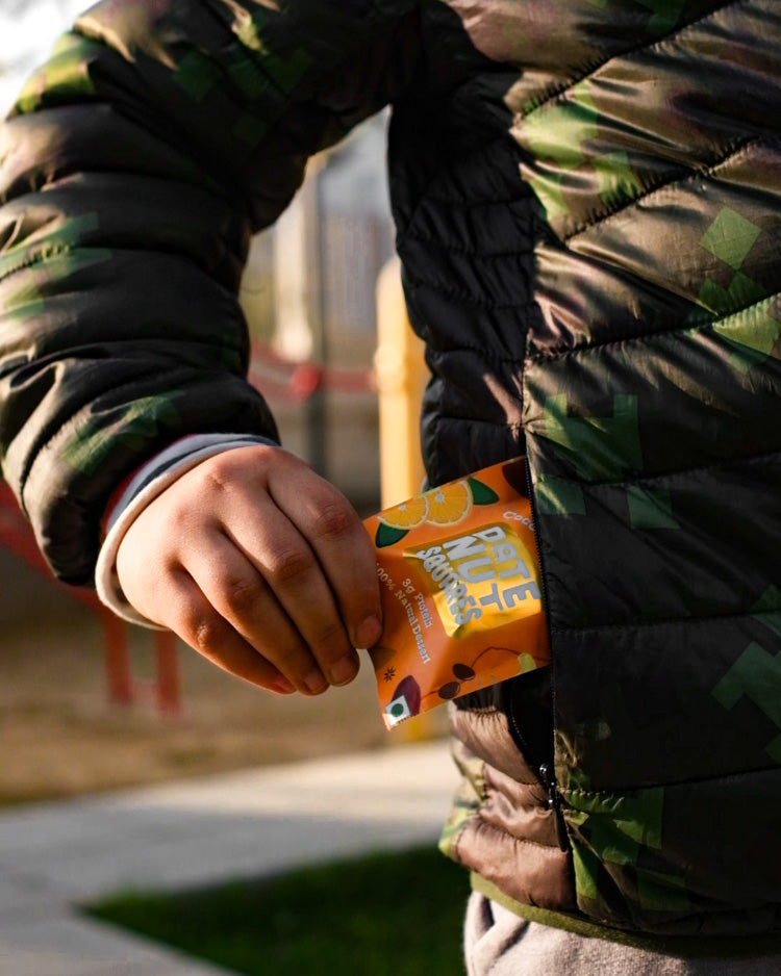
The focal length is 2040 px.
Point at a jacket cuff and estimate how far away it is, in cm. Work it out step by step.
Position in the image: (143, 496)
Opposite edges: (97, 590), (205, 434)
Span in pixels = sqrt((205 - 97)^2 + (590 - 434)^2) = 190 px
True span: about 6.4 cm
Depth = focal length * true span / span in pixels = 2040 * 6.4 / 190 = 68.7 cm
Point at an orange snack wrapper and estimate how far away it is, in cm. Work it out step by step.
Position in the image: (457, 591)
Opposite edges: (426, 710), (495, 464)
Span in pixels = sqrt((495 - 426)^2 + (710 - 464)^2) = 255 px
True span: about 8.2 cm
Depth = focal length * true span / span in pixels = 2040 * 8.2 / 255 = 65.6 cm
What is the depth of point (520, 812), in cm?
69.9
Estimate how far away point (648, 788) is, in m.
0.659
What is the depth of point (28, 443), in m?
0.717
